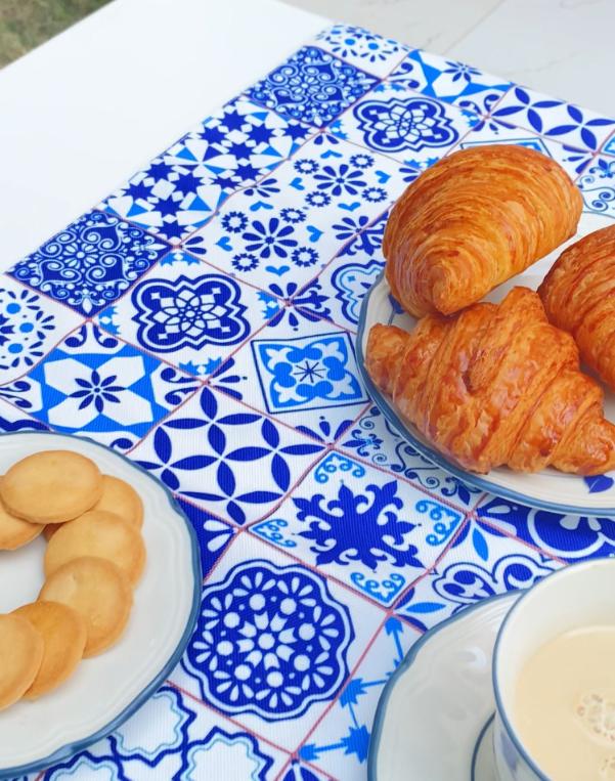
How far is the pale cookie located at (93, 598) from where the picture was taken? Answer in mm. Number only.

696

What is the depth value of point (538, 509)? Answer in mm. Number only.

782

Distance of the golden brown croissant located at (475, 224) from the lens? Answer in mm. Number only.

802

